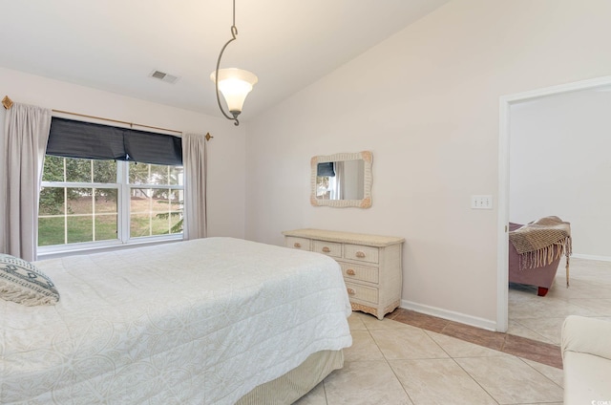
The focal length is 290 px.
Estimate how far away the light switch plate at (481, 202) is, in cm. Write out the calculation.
Edges: (471, 202), (492, 202)
Actual size ≈ 18.2 cm
Size in pixels = 492 - 471 = 21 px
Depth = focal length · actual size / size in pixels = 290 · 18.2 / 21 = 251.3 cm
